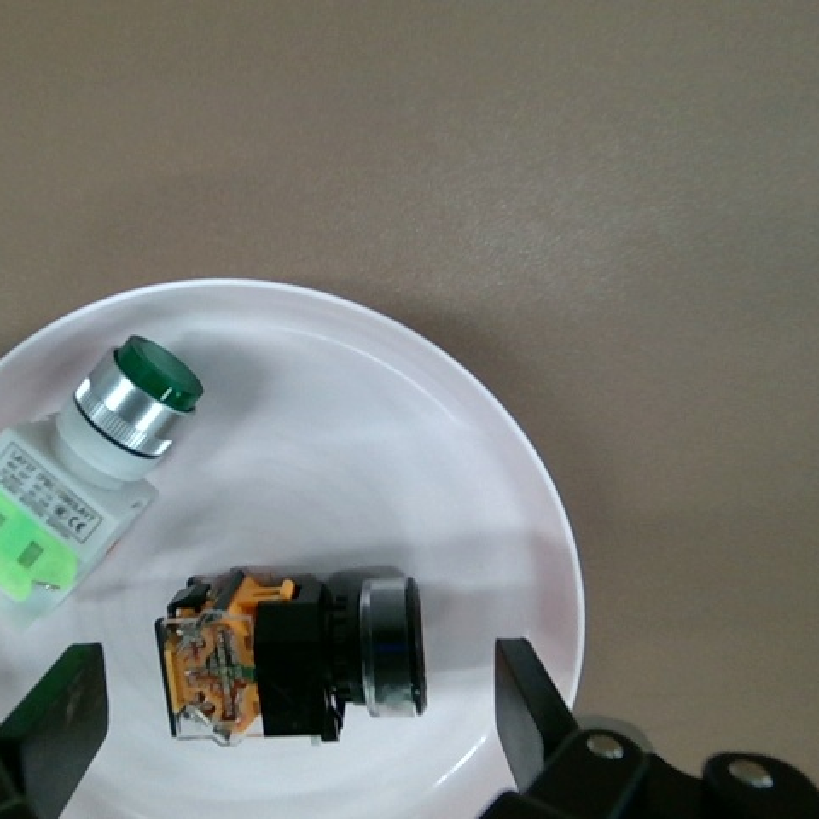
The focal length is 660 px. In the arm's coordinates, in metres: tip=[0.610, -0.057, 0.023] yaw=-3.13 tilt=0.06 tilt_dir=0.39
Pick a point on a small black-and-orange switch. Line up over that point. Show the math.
Small black-and-orange switch: pixel (292, 656)
Spot straight below the gripper: (299, 652)
Error right in the picture ≈ -0.001 m
Error up in the picture ≈ -0.001 m
Picture right, in the arm's axes = (cos(yaw), sin(yaw)) = (cos(-3.13), sin(-3.13)) = (-1.000, -0.012)
Picture up, in the arm's axes = (-sin(yaw), cos(yaw)) = (0.012, -1.000)
Move = error right × picture right + error up × picture up = -0.001 × (-1.000, -0.012) + (-0.001) × (0.012, -1.000) = (0.001, 0.001) m
Goal = tip + move = (0.610, -0.057) + (0.001, 0.001) = (0.611, -0.056) m
Distance to move = √(0.001² + 0.001²) = 0.001 m
Lined up before the move (within 0.02 m)? 0.001 < 0.02, so yes
